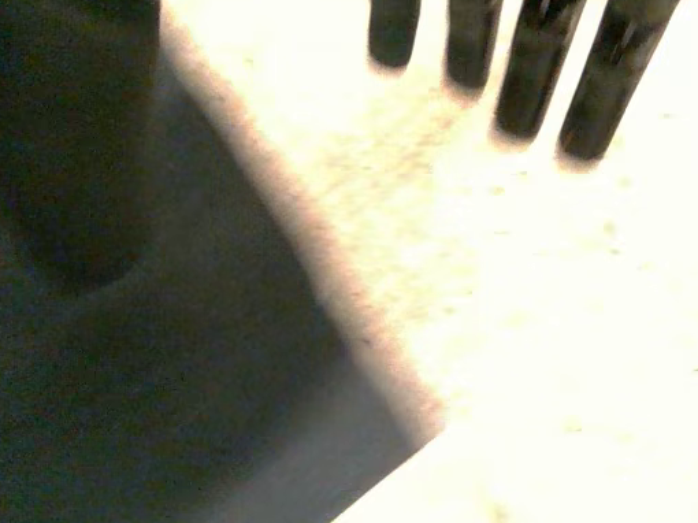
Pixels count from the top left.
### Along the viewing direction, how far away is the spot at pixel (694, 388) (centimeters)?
Around 44.5 centimeters.

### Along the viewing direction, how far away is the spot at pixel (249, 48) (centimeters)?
Around 57.6 centimeters.

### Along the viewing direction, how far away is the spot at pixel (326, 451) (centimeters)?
Around 50.7 centimeters.

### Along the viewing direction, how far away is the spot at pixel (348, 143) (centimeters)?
Around 53.9 centimeters.

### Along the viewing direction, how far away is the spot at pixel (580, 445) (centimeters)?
Around 46.0 centimeters.

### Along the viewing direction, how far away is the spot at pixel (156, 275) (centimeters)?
Around 54.2 centimeters.

